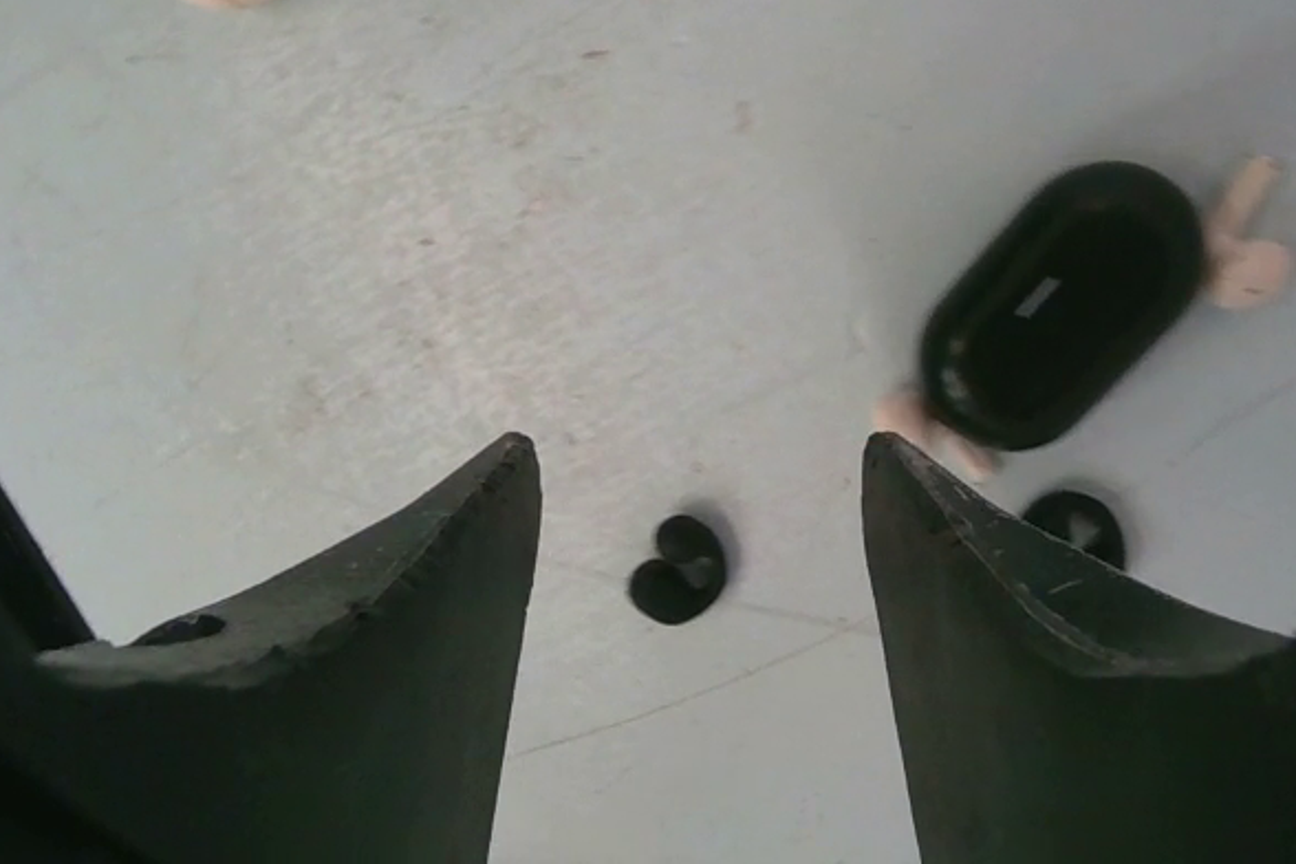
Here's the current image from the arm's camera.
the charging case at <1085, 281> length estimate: 6.6 cm
